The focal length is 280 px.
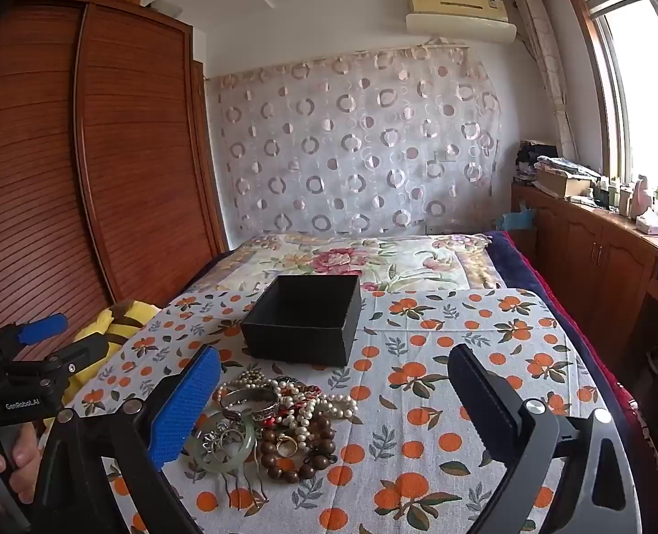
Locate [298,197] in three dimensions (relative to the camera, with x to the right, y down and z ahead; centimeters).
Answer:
(-25.4, -57.4, 225.3)

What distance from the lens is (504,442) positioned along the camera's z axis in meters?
0.056

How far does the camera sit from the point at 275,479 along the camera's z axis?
18.1cm

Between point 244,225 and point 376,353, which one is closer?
point 376,353

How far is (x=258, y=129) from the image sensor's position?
2066mm

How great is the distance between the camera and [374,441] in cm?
21.3

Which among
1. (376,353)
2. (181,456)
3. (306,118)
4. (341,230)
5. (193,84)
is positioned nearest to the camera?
(181,456)

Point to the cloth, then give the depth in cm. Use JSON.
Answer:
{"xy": [450, 417], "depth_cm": 21.9}

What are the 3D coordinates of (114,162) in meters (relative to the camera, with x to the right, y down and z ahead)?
(-0.805, -0.392, 0.760)

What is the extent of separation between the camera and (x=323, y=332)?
29.2 centimetres

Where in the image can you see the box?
[304, 321]

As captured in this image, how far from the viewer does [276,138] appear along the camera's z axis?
2078mm

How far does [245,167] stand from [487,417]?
2458 mm

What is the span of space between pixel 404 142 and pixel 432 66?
0.691 m

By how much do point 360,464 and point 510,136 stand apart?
239.1cm

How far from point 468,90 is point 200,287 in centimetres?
221.2

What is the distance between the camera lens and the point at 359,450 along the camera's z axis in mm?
206

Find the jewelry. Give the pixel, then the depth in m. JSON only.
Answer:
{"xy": [268, 422], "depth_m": 0.223}

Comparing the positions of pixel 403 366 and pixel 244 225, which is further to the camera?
pixel 244 225

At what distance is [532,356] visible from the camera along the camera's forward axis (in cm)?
25.8
